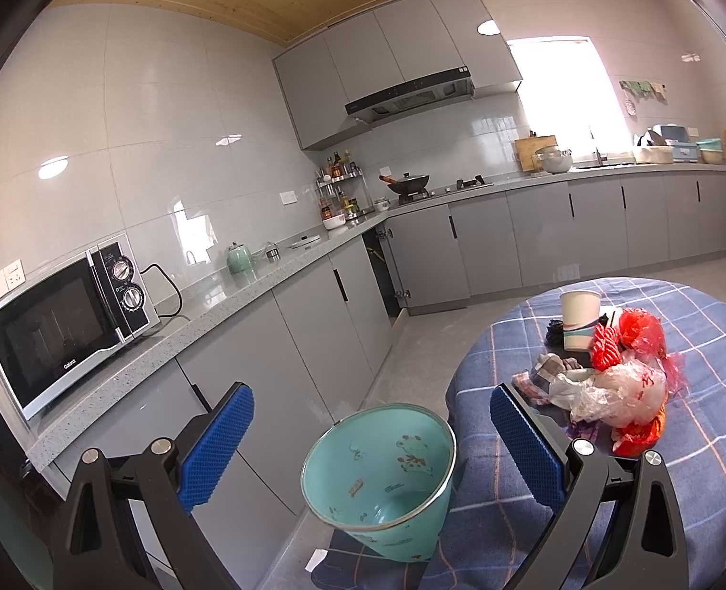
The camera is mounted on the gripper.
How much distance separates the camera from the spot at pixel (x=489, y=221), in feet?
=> 5.6
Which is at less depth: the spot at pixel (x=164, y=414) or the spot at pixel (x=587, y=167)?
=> spot at pixel (x=164, y=414)
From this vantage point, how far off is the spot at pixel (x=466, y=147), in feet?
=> 6.6
